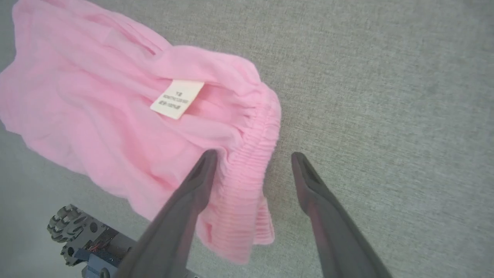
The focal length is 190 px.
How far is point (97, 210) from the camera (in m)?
0.214
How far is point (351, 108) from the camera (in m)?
0.126
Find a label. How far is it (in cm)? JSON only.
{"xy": [176, 99], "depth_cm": 13.3}
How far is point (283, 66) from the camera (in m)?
0.136
